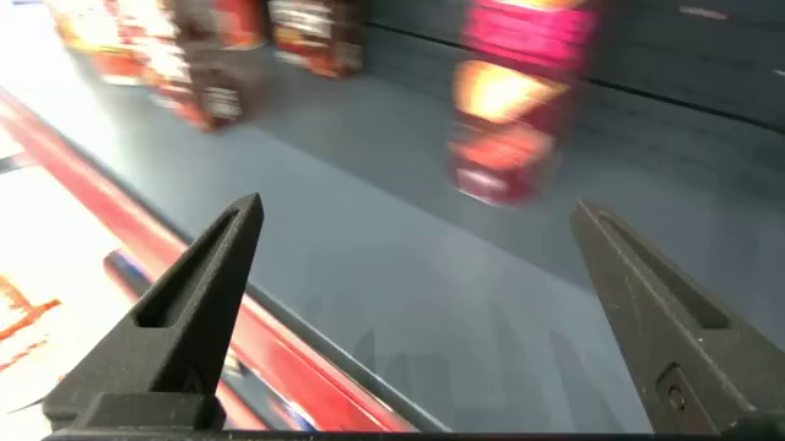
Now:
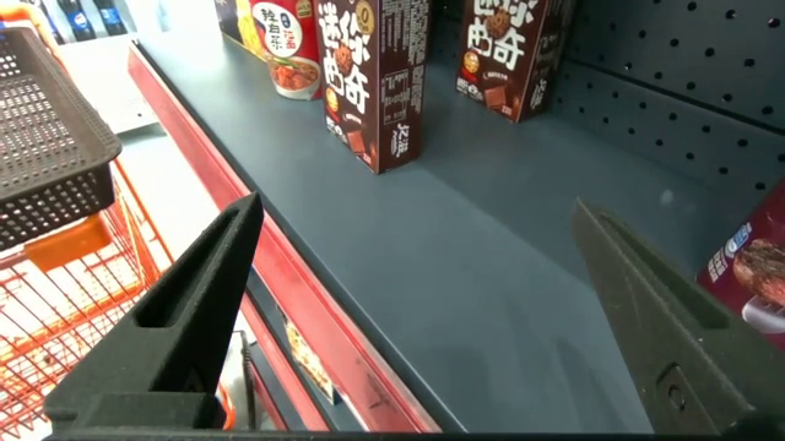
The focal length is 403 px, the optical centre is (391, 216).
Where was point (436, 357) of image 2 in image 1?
[257, 261]
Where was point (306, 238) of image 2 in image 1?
[143, 194]
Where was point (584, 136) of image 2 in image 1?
[396, 88]
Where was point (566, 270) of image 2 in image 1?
[369, 185]
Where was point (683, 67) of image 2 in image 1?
[444, 20]
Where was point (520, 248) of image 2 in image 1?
[333, 175]
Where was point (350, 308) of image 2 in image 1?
[185, 241]
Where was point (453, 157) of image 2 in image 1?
[282, 116]
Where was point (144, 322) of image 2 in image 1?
on the gripper
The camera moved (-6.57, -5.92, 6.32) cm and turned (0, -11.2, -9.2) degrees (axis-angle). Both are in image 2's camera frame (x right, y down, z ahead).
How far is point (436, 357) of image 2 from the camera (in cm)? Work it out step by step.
Same point in image 1: (257, 261)
Lens distortion: small
With the camera's turn undone = (257, 261) rotated by (0, 11.2, 9.2) degrees = (335, 244)
Disparity in y = 244 - 357 = -113 px
Pixels from centre = 244 - 216 = 28 px
Depth = (focal length * move down - pixels from centre * move ahead) / disparity = (403 * (-5.92) - 28 * 6.32) / (-113) = (-2385.76 - 176.96) / (-113) = -2562.72 / (-113) = 22.7 cm
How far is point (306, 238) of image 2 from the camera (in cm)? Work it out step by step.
Same point in image 1: (143, 194)
Lens distortion: small
With the camera's turn undone = (143, 194) rotated by (0, 11.2, 9.2) degrees = (247, 166)
Disparity in y = 166 - 238 = -72 px
Pixels from centre = 166 - 216 = -50 px
Depth = (focal length * move down - pixels from centre * move ahead) / disparity = (403 * (-5.92) - (-50) * 6.32) / (-72) = (-2385.76 - (-316)) / (-72) = -2069.76 / (-72) = 28.7 cm
